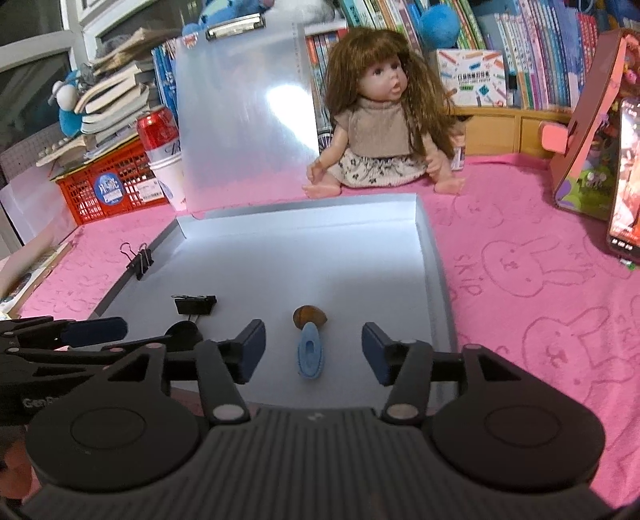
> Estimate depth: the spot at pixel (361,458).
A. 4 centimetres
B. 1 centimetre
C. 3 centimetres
A.
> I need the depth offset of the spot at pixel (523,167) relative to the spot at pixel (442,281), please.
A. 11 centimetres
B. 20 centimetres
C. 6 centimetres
B.
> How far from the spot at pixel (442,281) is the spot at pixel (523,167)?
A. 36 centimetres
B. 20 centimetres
A.
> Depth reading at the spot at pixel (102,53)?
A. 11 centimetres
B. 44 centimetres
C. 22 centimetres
B.
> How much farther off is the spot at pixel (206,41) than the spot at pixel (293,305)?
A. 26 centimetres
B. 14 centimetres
B.
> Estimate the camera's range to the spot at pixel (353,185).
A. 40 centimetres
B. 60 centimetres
A.
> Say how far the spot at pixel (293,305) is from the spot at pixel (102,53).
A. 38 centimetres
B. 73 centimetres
B.
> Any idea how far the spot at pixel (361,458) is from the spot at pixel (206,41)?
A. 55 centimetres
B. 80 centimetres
A.
